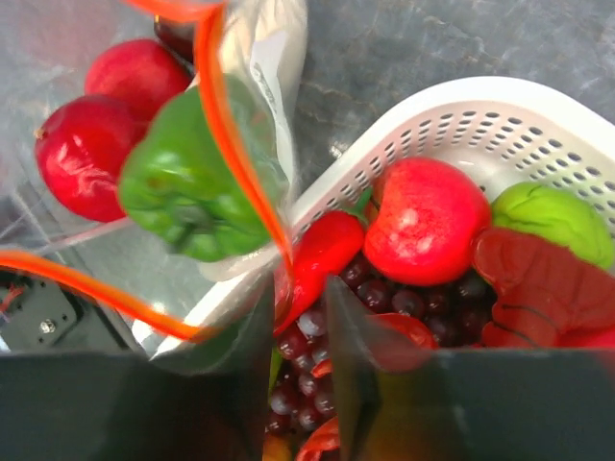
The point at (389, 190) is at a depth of 21 centimeters.
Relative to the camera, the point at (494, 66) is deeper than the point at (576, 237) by 7 centimeters.
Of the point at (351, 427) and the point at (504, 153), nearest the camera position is the point at (351, 427).
